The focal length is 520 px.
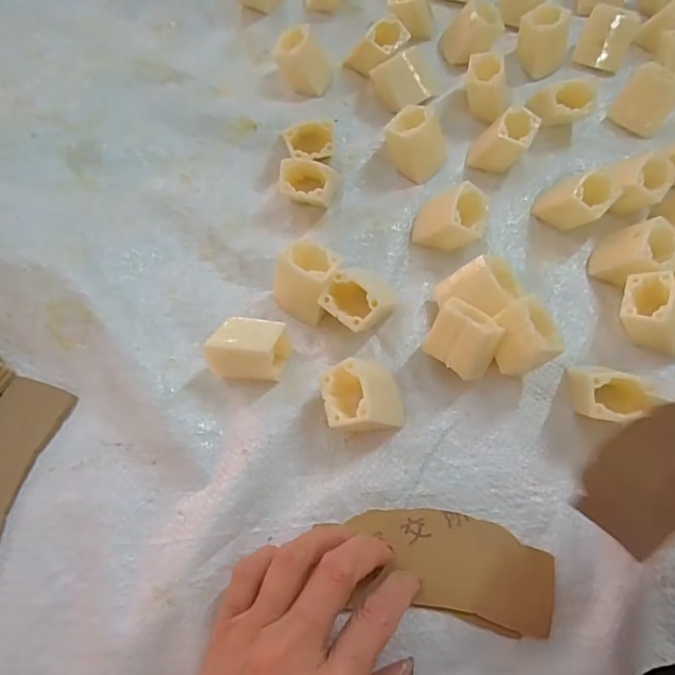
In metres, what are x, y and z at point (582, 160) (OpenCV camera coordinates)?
(0.180, -0.130, 0.382)

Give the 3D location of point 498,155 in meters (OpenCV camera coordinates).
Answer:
(0.115, -0.130, 0.371)

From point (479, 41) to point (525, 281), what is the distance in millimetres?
218

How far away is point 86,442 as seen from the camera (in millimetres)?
302

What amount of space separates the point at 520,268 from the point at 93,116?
320 millimetres

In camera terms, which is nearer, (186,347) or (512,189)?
(186,347)

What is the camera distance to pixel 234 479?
0.281 m

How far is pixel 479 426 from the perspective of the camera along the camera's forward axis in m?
0.300

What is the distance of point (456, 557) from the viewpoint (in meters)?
0.270

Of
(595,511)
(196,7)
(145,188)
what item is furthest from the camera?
(196,7)

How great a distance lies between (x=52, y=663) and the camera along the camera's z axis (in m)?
0.253

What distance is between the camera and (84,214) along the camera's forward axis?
34.2 centimetres

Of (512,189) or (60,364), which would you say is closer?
(60,364)

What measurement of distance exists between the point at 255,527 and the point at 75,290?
177 mm

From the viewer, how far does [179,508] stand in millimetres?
282

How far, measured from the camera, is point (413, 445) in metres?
0.296

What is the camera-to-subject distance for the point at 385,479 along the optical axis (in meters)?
0.288

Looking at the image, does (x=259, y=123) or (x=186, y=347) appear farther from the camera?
(x=259, y=123)

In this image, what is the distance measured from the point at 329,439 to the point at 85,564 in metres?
0.143

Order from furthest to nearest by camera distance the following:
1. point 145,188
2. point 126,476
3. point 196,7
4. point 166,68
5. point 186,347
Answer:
1. point 196,7
2. point 166,68
3. point 145,188
4. point 186,347
5. point 126,476

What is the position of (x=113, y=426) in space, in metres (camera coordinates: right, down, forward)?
(-0.131, 0.052, 0.304)

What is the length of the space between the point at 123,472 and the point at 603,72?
47.2 centimetres

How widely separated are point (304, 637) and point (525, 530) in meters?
0.130
